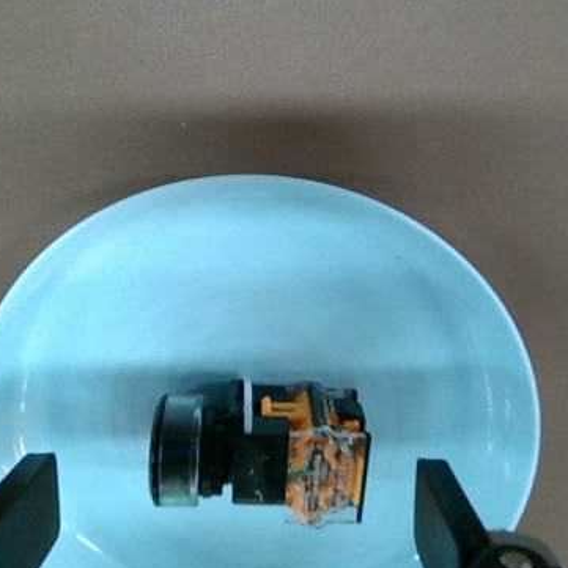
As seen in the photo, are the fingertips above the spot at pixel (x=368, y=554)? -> yes
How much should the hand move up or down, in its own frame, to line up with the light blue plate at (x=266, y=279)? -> 46 mm up
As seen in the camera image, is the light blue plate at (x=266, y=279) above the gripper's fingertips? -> yes
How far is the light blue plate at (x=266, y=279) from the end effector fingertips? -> 62 mm
